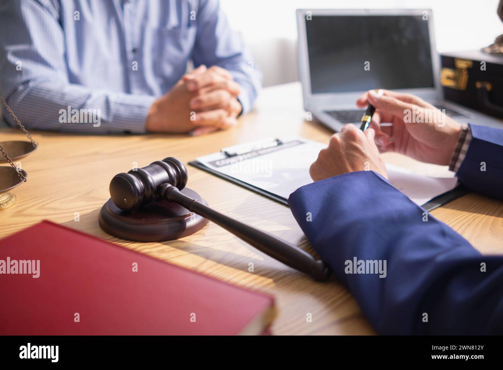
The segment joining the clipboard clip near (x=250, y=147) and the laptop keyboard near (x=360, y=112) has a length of 260 mm.
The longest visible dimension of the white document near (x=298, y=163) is 331 mm.
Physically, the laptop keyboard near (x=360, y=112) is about 236 mm in length.
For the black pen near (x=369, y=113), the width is 11 mm.
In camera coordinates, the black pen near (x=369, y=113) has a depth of 736 mm.
